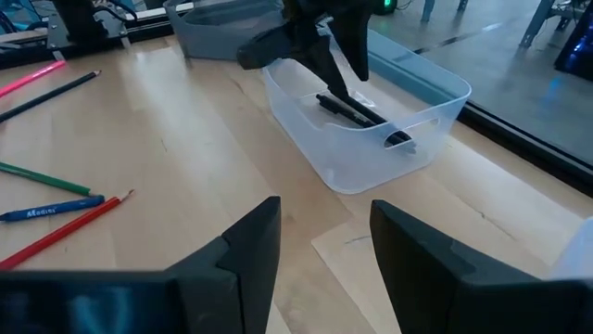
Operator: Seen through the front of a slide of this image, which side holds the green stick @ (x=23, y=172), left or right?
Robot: Left
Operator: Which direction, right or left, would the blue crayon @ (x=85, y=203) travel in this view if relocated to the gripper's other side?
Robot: Right
